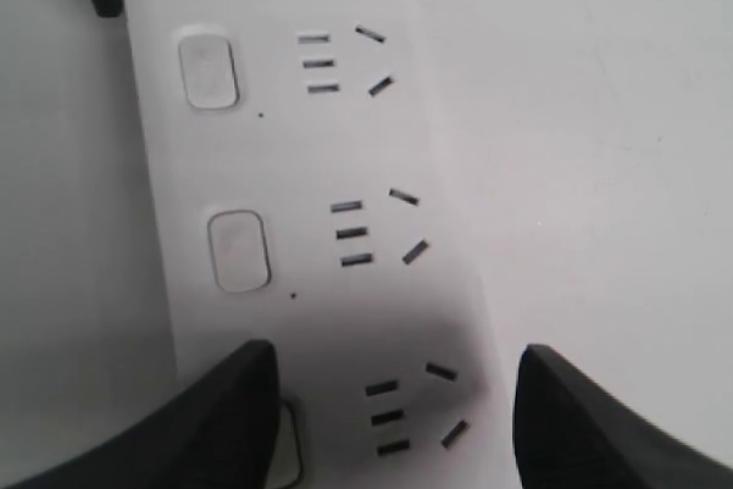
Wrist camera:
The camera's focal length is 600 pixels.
The left-right offset of the switches located at (238, 250) with respect to the end effector is thirty-three millimetres to the left.
Looking through the camera, the switches located at (238, 250) is about one hundred twenty-seven millimetres away.
In the wrist camera image, the vertical offset of the switches located at (238, 250) from the gripper's pointing line is twenty-nine millimetres up.
